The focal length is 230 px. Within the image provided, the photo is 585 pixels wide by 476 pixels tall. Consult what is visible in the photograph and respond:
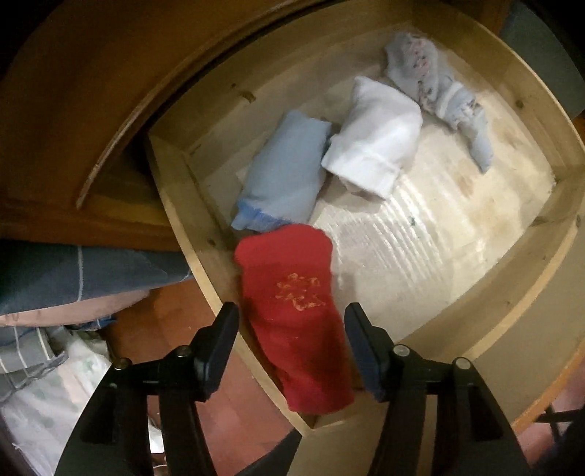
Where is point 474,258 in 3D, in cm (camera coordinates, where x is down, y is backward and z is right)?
(0.8, -14.4, 15.5)

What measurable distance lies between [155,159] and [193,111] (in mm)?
63

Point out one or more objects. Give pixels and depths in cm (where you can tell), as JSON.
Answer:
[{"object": "red underwear", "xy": [293, 311], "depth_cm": 11.8}, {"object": "open drawer", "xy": [527, 278]}]

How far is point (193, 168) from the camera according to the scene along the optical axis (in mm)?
206

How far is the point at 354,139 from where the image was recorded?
12.9cm

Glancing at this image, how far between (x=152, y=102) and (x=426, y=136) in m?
0.20

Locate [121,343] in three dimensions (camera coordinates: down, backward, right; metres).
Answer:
(0.368, -0.634, -0.662)

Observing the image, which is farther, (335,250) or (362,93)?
(335,250)

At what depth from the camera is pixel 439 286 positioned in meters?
0.15

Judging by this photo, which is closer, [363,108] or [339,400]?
[339,400]

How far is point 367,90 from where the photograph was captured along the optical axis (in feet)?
0.41

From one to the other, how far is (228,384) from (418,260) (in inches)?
23.55

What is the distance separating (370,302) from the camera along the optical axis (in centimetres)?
16.9

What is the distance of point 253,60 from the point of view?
0.495 ft

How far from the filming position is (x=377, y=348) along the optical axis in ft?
0.26

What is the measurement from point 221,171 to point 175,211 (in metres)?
0.08

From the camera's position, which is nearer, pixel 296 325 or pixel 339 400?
pixel 339 400

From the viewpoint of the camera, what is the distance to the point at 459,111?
12.9 cm
